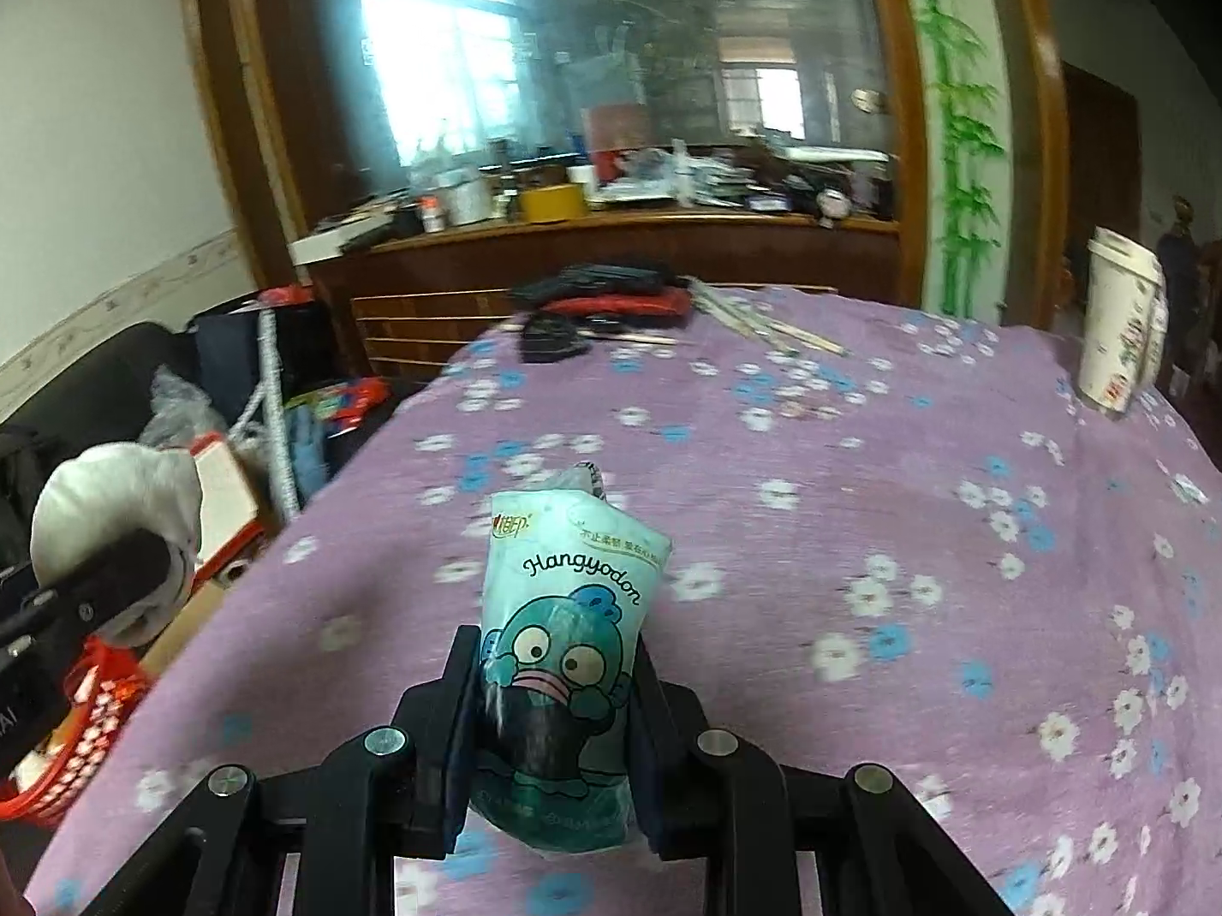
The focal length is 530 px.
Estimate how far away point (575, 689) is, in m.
0.093
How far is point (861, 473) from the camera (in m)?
0.299
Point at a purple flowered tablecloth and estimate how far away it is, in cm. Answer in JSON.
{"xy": [854, 530], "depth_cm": 26.4}
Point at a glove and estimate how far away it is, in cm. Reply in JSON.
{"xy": [117, 530], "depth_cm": 11.8}
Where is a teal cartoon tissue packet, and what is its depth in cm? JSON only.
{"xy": [563, 651], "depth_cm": 9.6}
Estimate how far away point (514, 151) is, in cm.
84.5
